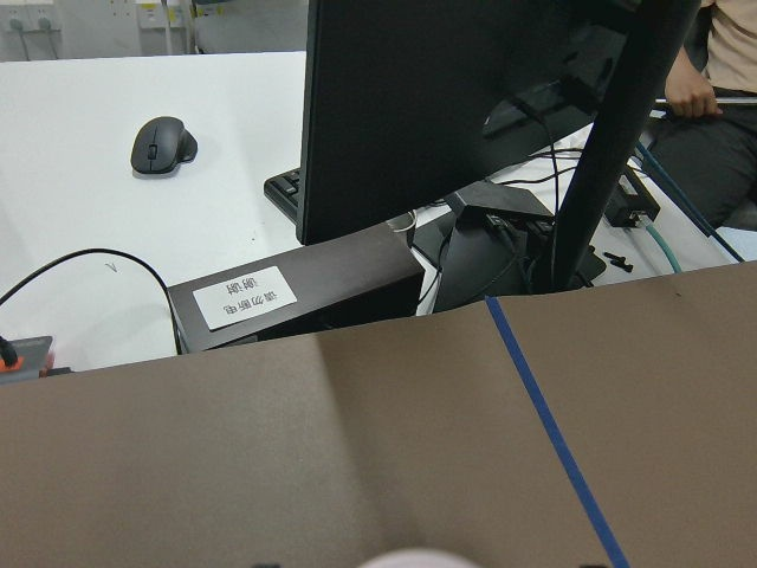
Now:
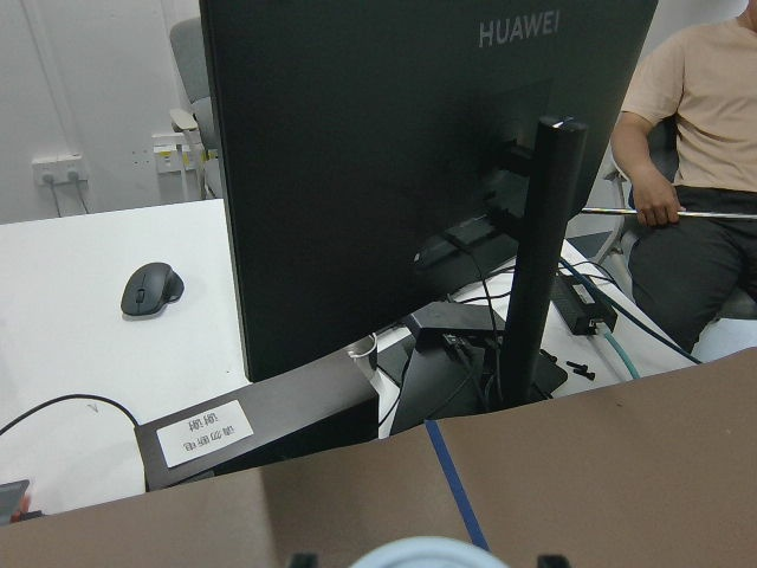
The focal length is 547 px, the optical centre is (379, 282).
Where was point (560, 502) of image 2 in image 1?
[623, 383]
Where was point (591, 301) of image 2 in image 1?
[634, 192]
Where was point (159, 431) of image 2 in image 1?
[195, 292]
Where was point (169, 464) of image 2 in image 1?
[210, 326]
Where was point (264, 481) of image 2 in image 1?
[321, 347]
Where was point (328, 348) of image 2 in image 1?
[383, 215]
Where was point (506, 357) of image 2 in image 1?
[559, 241]
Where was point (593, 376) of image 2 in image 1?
[630, 269]
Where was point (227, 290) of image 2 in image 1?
[245, 154]
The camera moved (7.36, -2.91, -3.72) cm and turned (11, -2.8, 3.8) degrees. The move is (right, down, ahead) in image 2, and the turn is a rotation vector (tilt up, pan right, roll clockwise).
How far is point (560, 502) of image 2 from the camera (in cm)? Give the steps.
Match in image 1: (623, 383)
Lens distortion: small
With the camera's turn undone = (623, 383) rotated by (-11, 2.8, -3.8) degrees = (681, 482)
Parallax in x = 681 - 560 = 121 px
Pixels from centre = 681 - 379 = 302 px
Depth = (focal length * move right - pixels from centre * move ahead) / parallax = (547 * 7.36 - 302 * (-3.72)) / 121 = (4025.92 - (-1123.44)) / 121 = 5149.36 / 121 = 42.6 cm
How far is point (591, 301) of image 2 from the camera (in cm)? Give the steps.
Match in image 1: (634, 192)
Lens distortion: small
With the camera's turn undone = (634, 192) rotated by (-11, 2.8, -3.8) degrees = (660, 279)
Parallax in x = 660 - 591 = 69 px
Pixels from centre = 660 - 379 = 281 px
Depth = (focal length * move right - pixels from centre * move ahead) / parallax = (547 * 7.36 - 281 * (-3.72)) / 69 = (4025.92 - (-1045.32)) / 69 = 5071.24 / 69 = 73.5 cm
